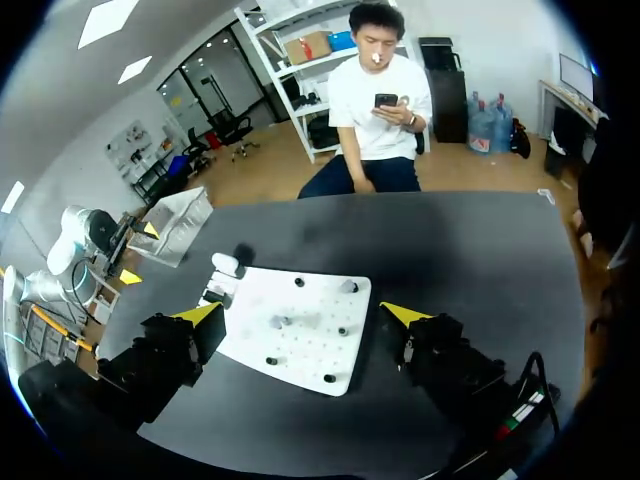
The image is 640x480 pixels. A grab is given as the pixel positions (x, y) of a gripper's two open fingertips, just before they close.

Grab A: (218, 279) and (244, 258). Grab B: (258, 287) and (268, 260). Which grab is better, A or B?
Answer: A

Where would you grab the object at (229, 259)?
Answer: [[216, 270], [247, 265]]

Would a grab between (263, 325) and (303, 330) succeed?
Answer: Yes

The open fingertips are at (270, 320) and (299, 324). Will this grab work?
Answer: Yes

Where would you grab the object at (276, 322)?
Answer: [[277, 347], [285, 302]]

